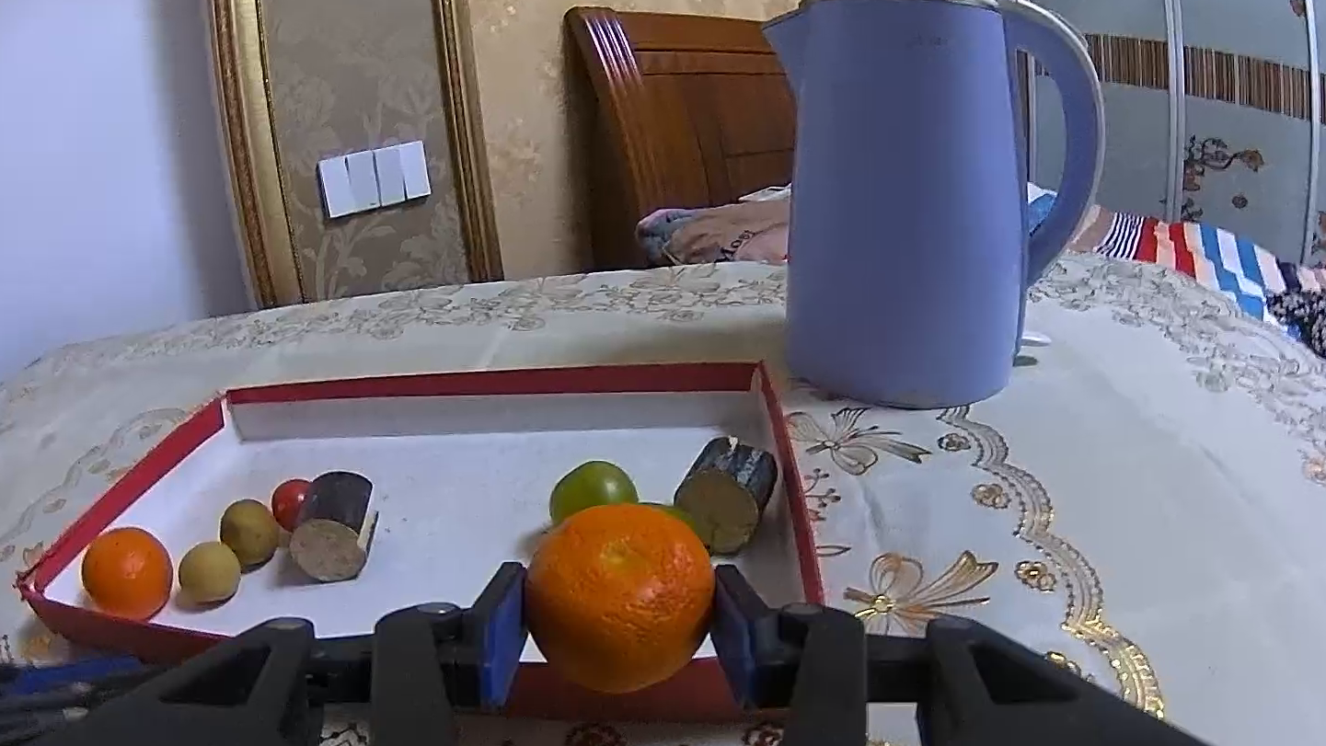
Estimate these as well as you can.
- Scanned at equal distance, which of the tall lavender-blue plastic kettle or the orange seen at column 618, row 590 would fill fewer pixels of a time-of-flight sensor's image?
- The orange
- Does the orange seen at column 618, row 590 fail to be farther from the camera than the tall lavender-blue plastic kettle?
- Yes
- If the orange seen at column 618, row 590 is pushed straight away from the tall lavender-blue plastic kettle, which way does the orange seen at column 618, row 590 slide in the image, right or left?
- Left
- Poking the tall lavender-blue plastic kettle so it drifts toward the orange seen at column 618, row 590: right or left side, as the camera sees it?
- Right
- If the tall lavender-blue plastic kettle and the orange seen at column 618, row 590 were lined up directly in front of the lens without changing how far each is from it, which would stay fully visible, the tall lavender-blue plastic kettle or the orange seen at column 618, row 590?
- The orange
- Suppose you stand behind the camera facing the same way. Which shoulder, right or left, is the cream embroidered cloth seen at column 1155, row 510 farther from?
- Left
